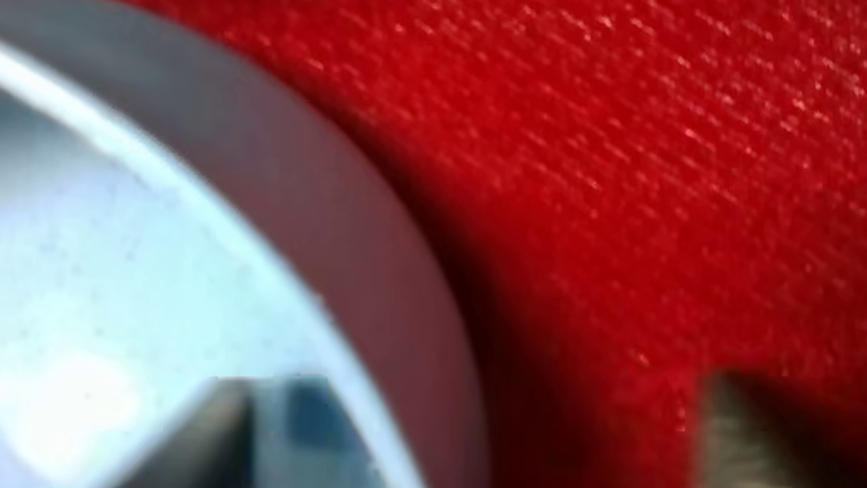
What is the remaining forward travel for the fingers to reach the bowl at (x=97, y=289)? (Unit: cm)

about 1.7 centimetres

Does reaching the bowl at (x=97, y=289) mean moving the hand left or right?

left

